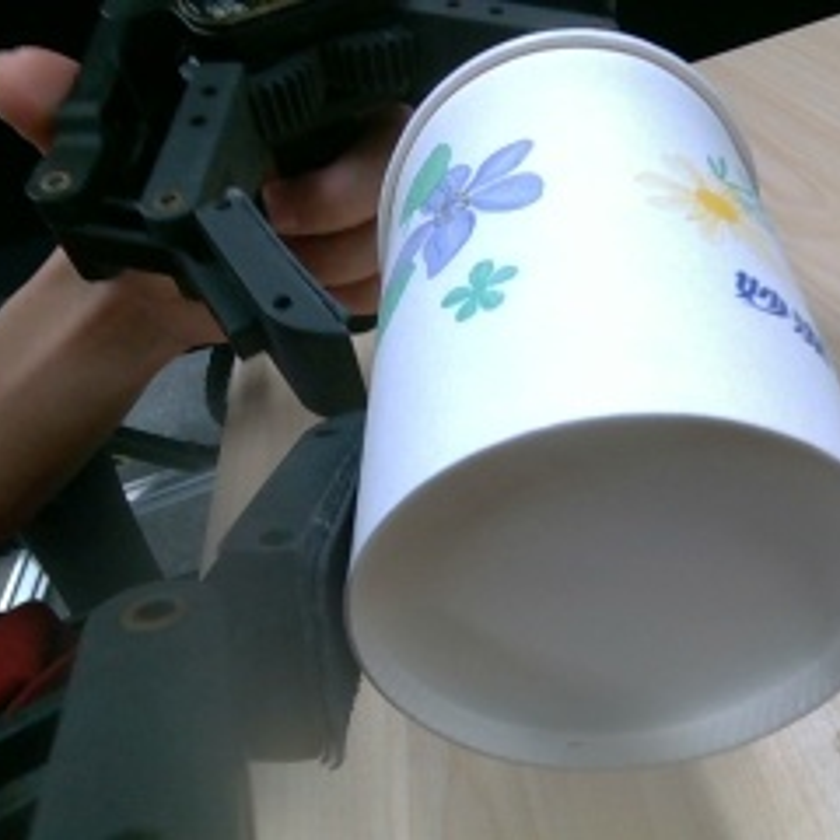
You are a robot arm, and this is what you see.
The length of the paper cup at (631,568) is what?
3.3 inches or so.
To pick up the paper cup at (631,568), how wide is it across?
roughly 1.7 inches
